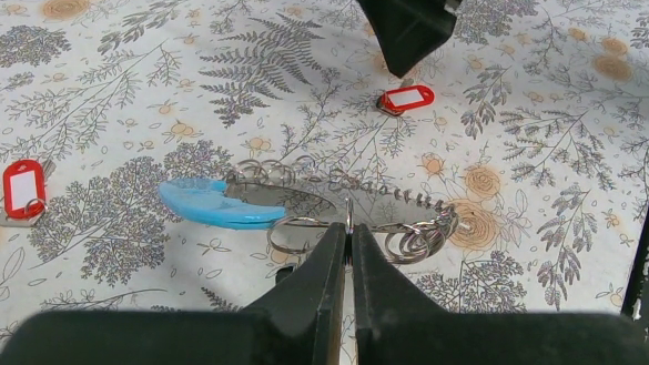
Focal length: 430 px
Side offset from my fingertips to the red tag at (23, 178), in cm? Left: 21.6 cm.
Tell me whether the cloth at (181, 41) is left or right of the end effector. Left.
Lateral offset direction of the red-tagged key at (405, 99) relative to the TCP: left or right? Right.
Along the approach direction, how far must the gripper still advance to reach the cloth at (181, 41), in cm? Approximately 26.0 cm.
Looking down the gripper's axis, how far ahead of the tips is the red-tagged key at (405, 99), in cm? Approximately 20.2 cm.
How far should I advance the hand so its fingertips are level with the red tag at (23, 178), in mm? Approximately 99 mm.
